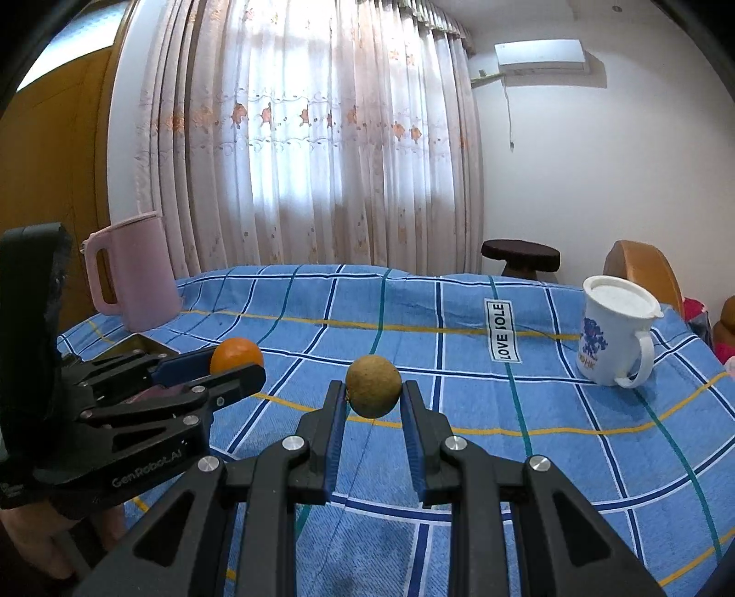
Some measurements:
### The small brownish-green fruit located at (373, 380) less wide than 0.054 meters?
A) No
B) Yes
B

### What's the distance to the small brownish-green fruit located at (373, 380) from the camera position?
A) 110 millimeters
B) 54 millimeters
A

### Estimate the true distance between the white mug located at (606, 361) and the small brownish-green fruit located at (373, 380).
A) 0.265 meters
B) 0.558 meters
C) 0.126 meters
A

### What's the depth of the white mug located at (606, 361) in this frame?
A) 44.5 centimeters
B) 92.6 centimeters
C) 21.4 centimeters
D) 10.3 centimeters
C

